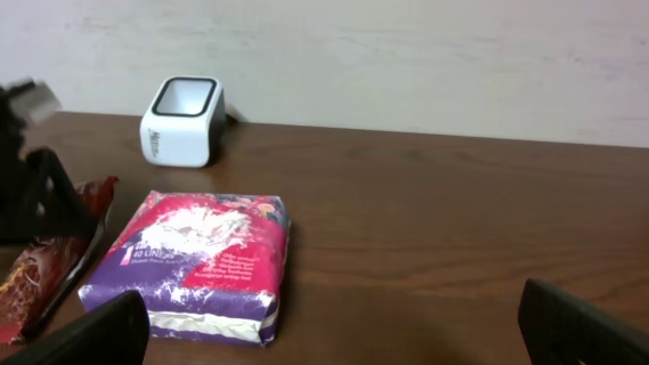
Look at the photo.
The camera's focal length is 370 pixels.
What's the straight distance from the point at (211, 7) over to the point at (394, 221)?
(A) 25.4 cm (B) 38.1 cm (C) 16.9 cm (D) 11.2 cm
B
What is the depth value of the point at (232, 119)?
(A) 27.5 cm (B) 59.7 cm (C) 129.6 cm
B
distance from camera to the point at (211, 7)?
(A) 158.5 cm (B) 89.7 cm (C) 50.8 cm (D) 28.7 cm
C
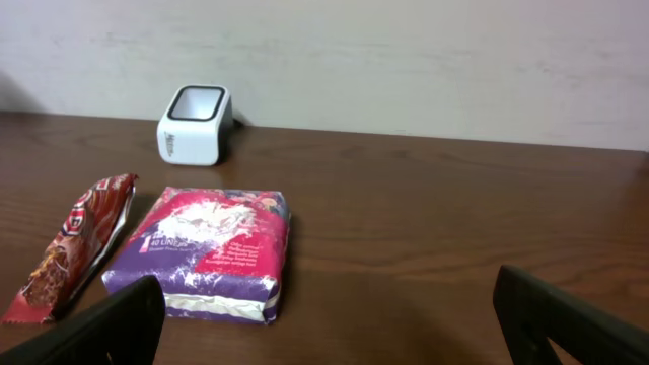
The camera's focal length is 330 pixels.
What's the straight distance from the point at (580, 115) over to the point at (53, 301)?
(A) 39.4 cm (B) 74.6 cm
B
What is the depth value of the point at (437, 94)?
(A) 26.2 cm (B) 54.9 cm
B
distance from camera to the point at (553, 318)?
(A) 4.3 cm (B) 7.2 cm
B
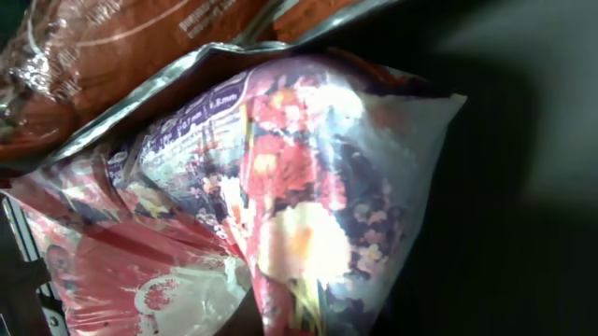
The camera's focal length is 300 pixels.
What's the straight distance from the point at (311, 289) over to the point at (269, 278)?
(A) 2.0 cm (B) 9.3 cm (C) 0.9 cm (D) 4.3 cm
C
What is the depth value of the point at (269, 278)?
(A) 23.4 cm (B) 6.6 cm (C) 12.4 cm (D) 3.5 cm
B
distance from camera to the point at (311, 289)?
(A) 6.5 cm (B) 1.5 cm (C) 3.9 cm (D) 2.4 cm
A
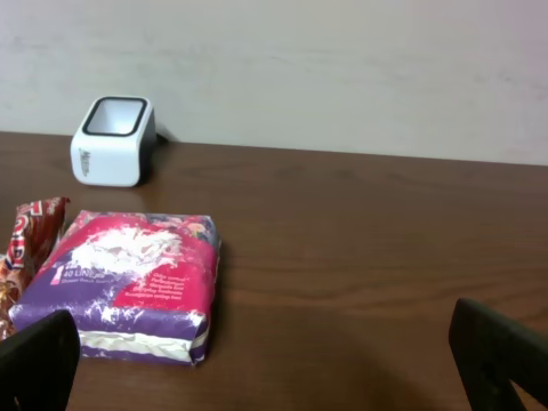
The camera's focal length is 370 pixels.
What's the straight distance from the point at (51, 144) over to the point at (271, 40)?
(A) 18.0 cm (B) 4.2 cm (C) 8.7 cm (D) 37.3 cm
D
What is the depth value of the point at (354, 159)?
(A) 124.2 cm (B) 27.0 cm (C) 58.0 cm (D) 12.6 cm
C
distance from camera to the point at (51, 144)?
(A) 24.1 cm (B) 56.3 cm (C) 36.8 cm (D) 15.8 cm
B
